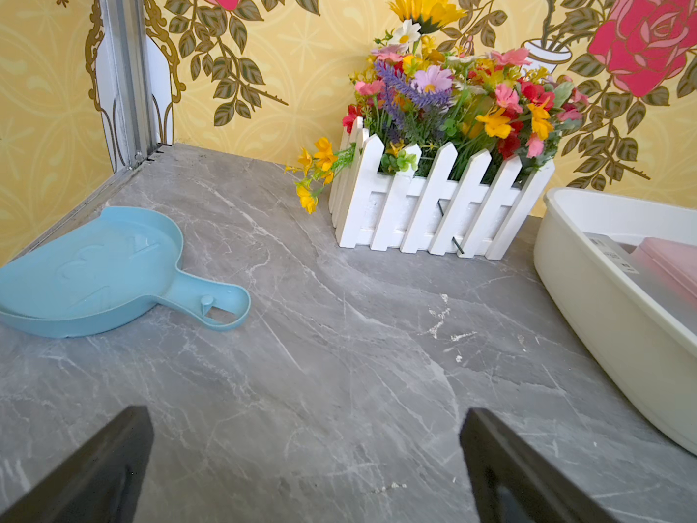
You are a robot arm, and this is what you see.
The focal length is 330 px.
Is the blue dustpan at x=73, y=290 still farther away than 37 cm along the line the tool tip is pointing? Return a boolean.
False

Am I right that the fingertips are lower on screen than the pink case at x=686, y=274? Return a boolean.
True

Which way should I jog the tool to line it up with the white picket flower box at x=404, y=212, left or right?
Right

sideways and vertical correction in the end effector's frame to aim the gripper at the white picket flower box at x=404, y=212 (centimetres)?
11.0 cm right / 4.6 cm down

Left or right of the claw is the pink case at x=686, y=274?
Right

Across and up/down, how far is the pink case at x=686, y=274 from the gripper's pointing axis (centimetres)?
37.1 cm right / 8.3 cm down

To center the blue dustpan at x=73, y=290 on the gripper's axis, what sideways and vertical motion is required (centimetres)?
18.0 cm left / 6.4 cm down

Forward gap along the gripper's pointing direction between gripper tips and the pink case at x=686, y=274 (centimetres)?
Around 20.6 cm

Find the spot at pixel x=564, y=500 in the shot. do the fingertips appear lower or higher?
Higher

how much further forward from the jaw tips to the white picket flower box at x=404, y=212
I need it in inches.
Around 10.3 in

